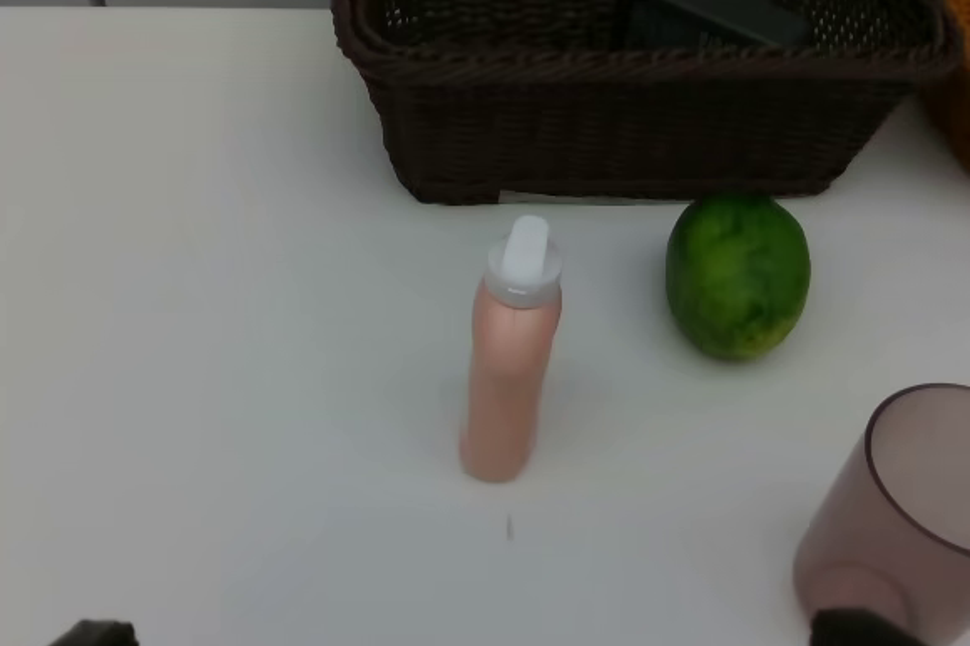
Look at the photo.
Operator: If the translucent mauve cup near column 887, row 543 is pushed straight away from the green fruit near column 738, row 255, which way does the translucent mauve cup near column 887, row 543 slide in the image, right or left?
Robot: Right
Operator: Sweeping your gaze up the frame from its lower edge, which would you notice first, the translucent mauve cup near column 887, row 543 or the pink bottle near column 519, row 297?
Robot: The translucent mauve cup
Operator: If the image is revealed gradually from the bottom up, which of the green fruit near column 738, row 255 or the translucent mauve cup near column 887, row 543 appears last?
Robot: The green fruit
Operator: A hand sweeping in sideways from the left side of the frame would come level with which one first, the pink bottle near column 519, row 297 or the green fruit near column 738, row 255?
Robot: The pink bottle
